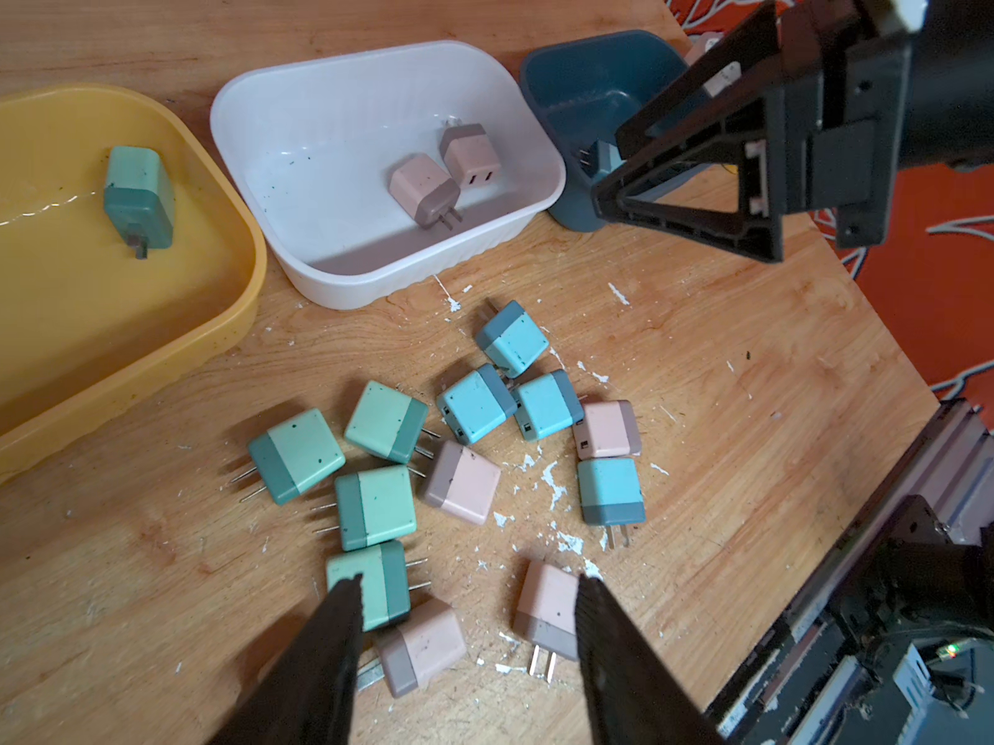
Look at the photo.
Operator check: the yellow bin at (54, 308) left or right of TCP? left
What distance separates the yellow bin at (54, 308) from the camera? 25.6 cm
